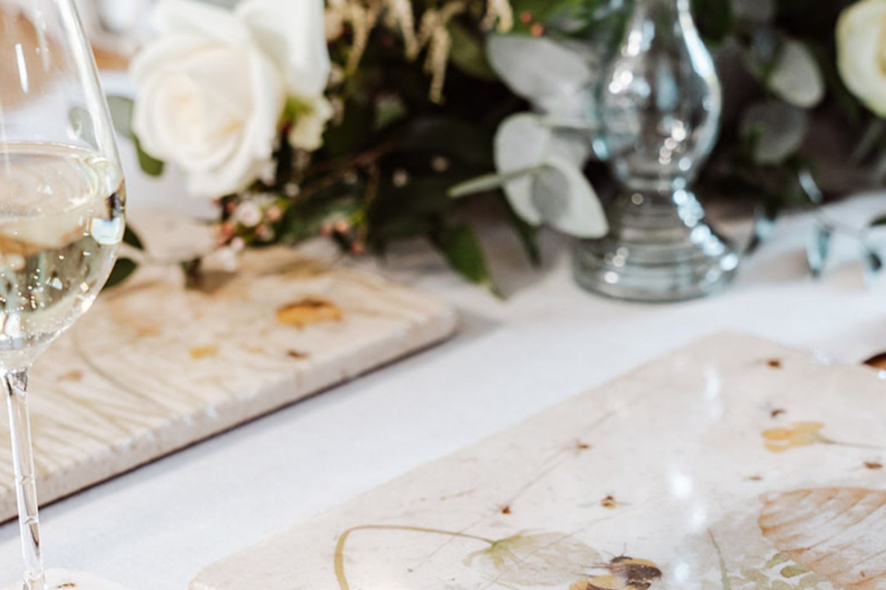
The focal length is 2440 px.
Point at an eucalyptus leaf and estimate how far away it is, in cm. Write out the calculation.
Pixel: (551, 178)
Edge pixels: (506, 119), (592, 236)
Size in the image = √((592 − 506)² + (236 − 119)²) = 145 px
True size ≈ 6.5 cm
Distance = focal length × true size / size in the image = 2440 × 6.5 / 145 = 109.4 cm
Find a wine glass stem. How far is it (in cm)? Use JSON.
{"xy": [26, 512], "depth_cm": 76.9}
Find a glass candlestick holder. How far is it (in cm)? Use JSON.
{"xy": [658, 86], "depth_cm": 105.4}
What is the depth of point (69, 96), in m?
0.74
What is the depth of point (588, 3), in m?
1.12
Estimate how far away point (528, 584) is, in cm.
80.6
